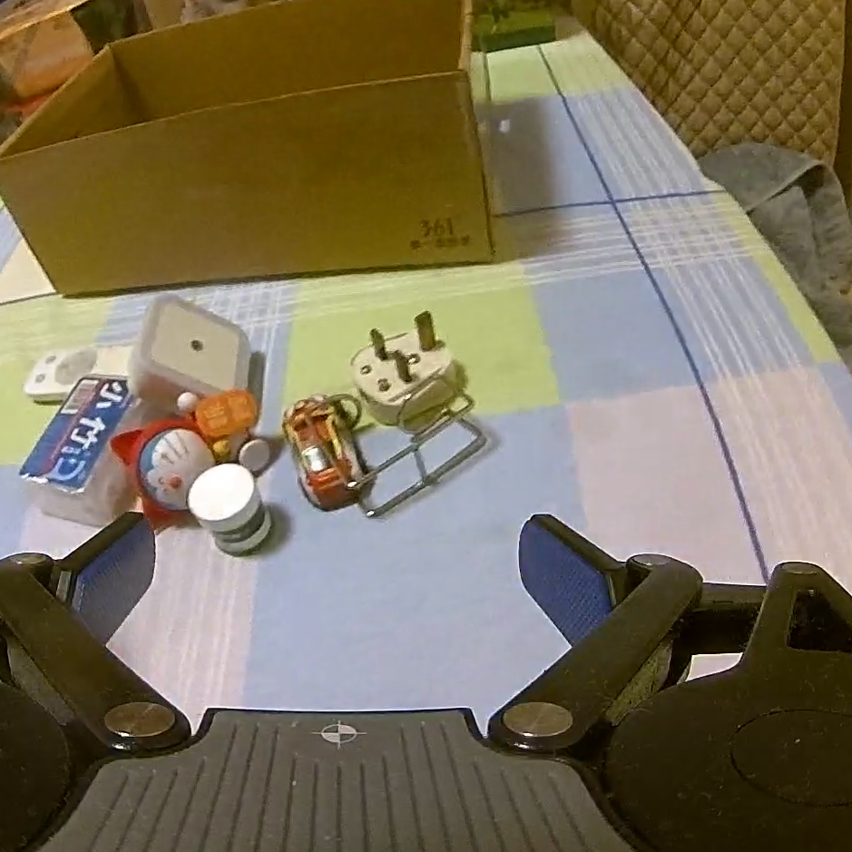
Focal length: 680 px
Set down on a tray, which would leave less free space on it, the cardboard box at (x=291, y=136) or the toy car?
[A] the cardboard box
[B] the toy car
A
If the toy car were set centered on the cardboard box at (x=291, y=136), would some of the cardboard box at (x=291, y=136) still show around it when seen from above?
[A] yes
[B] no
A
